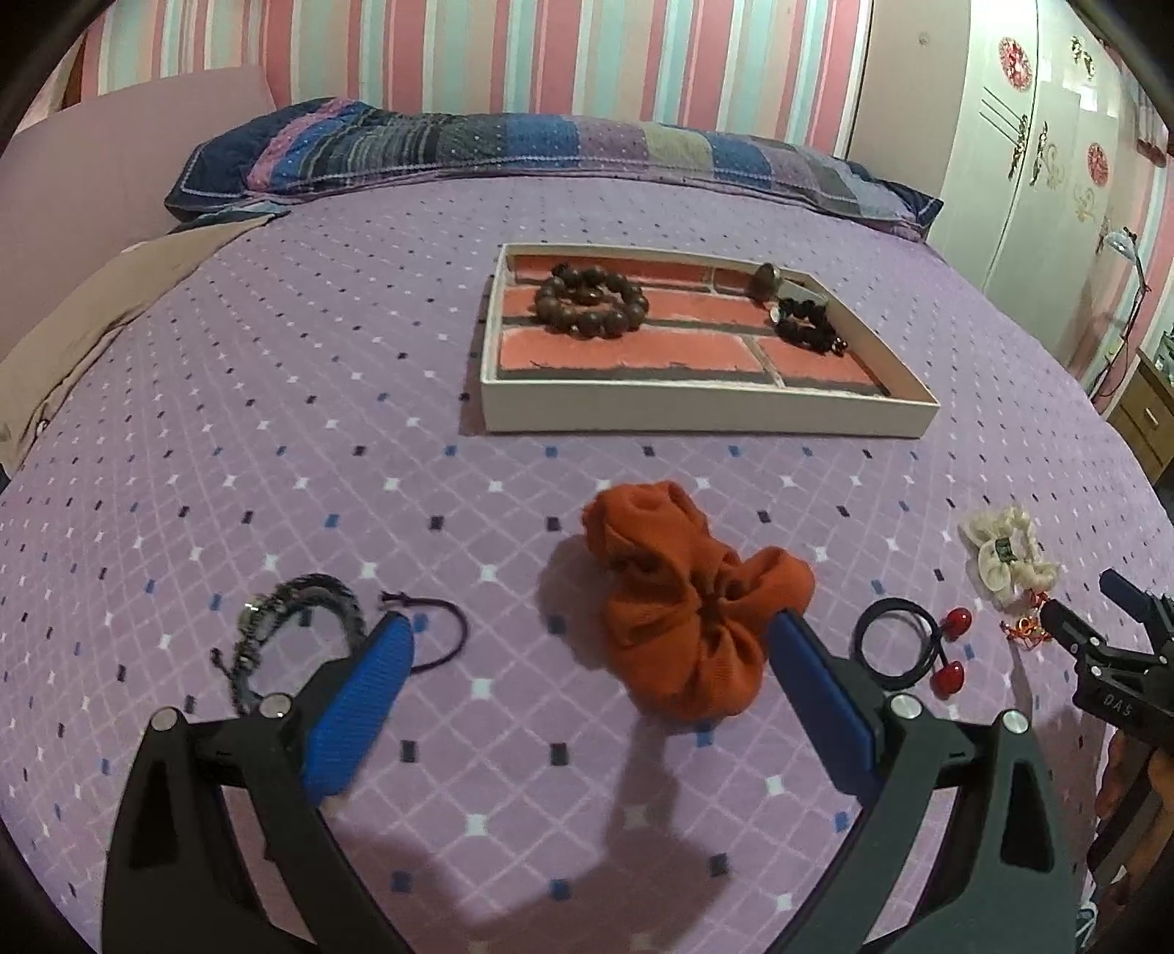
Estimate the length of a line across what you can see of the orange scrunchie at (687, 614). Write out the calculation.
True span ≈ 6.3 cm
Edge pixels: (622, 679), (710, 536)
Span in pixels = √((710 - 622)² + (679 - 536)²) = 168 px
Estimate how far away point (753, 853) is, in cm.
11.1
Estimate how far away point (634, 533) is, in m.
0.137
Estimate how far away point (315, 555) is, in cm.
17.9
